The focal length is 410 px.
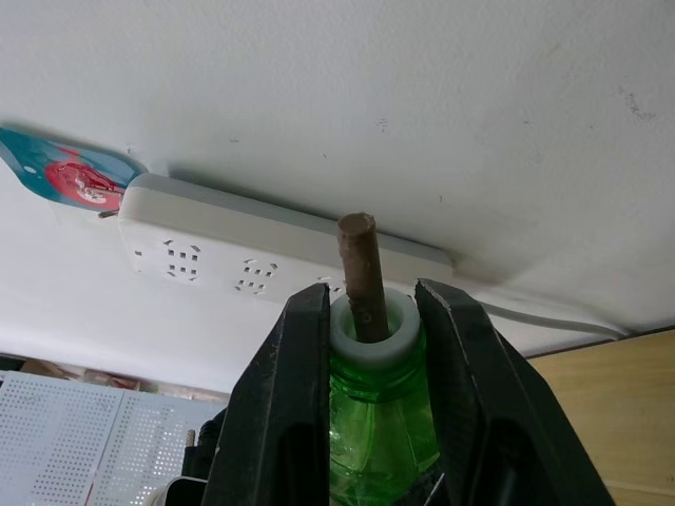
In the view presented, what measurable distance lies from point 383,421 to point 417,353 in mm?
16

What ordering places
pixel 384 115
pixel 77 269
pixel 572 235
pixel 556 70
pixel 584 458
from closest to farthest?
pixel 584 458
pixel 556 70
pixel 384 115
pixel 572 235
pixel 77 269

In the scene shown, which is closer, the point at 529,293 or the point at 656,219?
the point at 656,219

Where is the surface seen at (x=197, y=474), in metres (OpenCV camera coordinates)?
(-0.057, 0.090, 0.168)

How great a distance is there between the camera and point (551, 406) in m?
0.06

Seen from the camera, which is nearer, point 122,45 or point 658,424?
point 122,45

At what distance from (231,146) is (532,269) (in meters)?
0.18

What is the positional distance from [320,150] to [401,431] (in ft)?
0.42

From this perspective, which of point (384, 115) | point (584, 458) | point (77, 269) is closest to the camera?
point (584, 458)

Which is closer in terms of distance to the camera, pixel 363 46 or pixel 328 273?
pixel 363 46

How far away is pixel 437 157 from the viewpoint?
17.2 centimetres

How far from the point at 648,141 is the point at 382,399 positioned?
137 mm

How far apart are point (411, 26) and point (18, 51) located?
146 mm

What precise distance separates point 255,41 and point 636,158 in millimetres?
145

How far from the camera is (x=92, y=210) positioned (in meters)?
0.25

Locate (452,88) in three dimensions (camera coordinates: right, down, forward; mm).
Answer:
(39, -57, 139)

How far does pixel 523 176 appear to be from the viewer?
173 millimetres

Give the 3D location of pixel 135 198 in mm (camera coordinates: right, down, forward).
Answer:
(-96, -27, 195)

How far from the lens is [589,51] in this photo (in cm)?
11.9

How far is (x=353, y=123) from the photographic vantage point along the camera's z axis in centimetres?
16.3

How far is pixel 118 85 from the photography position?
16.2cm

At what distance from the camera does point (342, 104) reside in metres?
0.15

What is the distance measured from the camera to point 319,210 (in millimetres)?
230
